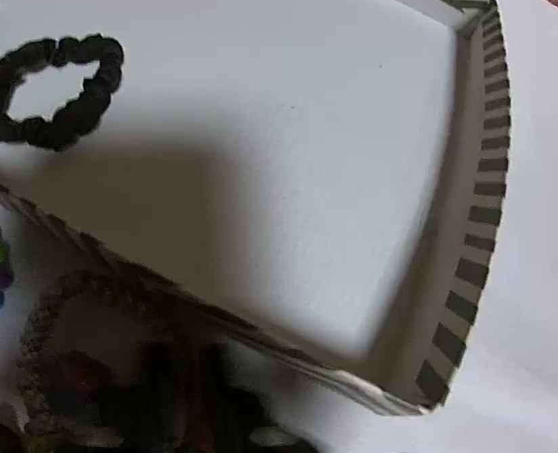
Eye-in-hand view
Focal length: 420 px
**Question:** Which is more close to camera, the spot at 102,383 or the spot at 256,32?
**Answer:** The spot at 102,383.

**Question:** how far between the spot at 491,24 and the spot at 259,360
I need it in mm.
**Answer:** About 206 mm.

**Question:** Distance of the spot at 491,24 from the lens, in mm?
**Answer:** About 187 mm.

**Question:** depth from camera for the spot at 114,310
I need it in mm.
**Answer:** About 124 mm.

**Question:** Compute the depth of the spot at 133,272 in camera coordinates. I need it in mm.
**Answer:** About 109 mm.

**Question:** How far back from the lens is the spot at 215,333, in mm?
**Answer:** About 126 mm.

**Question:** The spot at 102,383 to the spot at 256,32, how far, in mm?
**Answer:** About 168 mm.

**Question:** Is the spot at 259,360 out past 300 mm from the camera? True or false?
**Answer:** False.

